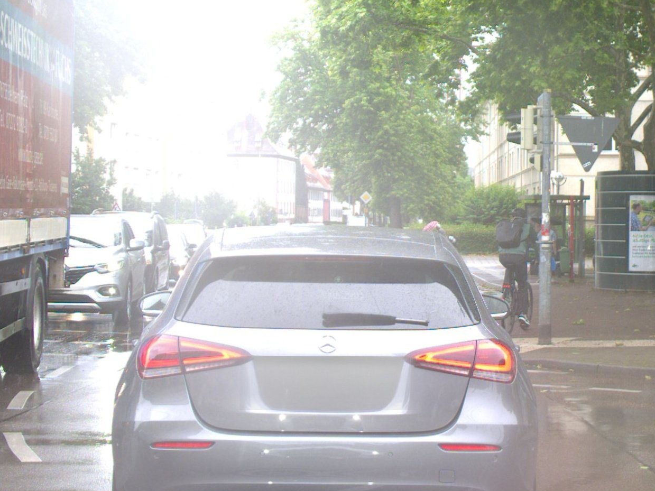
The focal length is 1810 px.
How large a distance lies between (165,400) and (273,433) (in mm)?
430

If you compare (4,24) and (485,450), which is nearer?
(485,450)

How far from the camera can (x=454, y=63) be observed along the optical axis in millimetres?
52739

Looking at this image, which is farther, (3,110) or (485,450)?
(3,110)

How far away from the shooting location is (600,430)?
273 inches

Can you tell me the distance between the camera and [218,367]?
23.1 ft

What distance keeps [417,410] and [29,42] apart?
739 centimetres

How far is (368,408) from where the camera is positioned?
7.12m

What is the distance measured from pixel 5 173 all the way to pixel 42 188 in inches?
77.9

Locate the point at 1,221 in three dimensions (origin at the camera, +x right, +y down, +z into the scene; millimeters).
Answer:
(-2457, -178, 13746)

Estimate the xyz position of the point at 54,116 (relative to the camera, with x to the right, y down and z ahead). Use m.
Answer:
(-2.50, -1.18, 16.64)

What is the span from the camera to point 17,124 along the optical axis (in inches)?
566

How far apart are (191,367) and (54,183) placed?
9.86 metres

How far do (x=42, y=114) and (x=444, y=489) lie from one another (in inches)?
379

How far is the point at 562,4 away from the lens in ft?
142

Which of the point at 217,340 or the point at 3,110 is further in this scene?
the point at 3,110

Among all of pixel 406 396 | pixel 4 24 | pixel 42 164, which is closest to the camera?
pixel 406 396

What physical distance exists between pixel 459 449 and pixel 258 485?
0.77 meters

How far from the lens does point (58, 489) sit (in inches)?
270

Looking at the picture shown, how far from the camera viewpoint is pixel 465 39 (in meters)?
49.7

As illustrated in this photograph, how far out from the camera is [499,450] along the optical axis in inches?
273

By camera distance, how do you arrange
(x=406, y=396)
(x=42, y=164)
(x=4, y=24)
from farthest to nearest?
(x=42, y=164) → (x=4, y=24) → (x=406, y=396)

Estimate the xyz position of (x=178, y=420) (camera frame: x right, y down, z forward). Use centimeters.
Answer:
(-57, 66, 696)
